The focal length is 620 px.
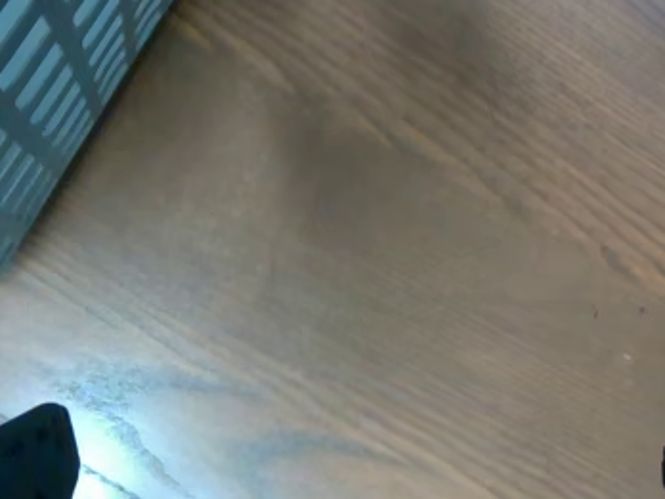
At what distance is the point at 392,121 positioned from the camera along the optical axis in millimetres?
423

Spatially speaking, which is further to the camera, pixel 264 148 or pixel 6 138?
pixel 264 148

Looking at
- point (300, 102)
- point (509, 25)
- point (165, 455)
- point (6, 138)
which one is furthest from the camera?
point (509, 25)

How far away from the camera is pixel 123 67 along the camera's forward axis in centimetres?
33.9

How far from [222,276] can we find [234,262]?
1.1cm

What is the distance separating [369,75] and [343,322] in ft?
0.554

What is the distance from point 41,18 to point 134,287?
0.212 m

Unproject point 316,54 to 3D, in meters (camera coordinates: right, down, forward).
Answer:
(-0.011, -0.133, 0.419)

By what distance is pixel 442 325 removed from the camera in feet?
1.364

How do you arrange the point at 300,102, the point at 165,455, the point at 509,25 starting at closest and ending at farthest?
the point at 165,455
the point at 300,102
the point at 509,25

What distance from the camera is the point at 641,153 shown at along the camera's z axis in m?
0.451

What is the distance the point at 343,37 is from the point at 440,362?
23.1 centimetres

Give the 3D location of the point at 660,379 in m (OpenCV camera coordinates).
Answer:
(0.236, 0.094, 0.437)

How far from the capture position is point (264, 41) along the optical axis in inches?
16.29

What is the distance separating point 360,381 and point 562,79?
26.4cm

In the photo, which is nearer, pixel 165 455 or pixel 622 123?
pixel 165 455

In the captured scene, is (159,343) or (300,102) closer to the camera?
(159,343)

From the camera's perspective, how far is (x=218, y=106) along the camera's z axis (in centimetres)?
40.5

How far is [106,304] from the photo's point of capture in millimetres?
384

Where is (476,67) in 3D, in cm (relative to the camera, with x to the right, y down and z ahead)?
(10.4, -13.1, 43.7)

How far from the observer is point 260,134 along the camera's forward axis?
0.407m

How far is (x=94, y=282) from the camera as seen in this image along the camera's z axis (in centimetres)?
38.4

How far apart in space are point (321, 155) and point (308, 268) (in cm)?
7.5
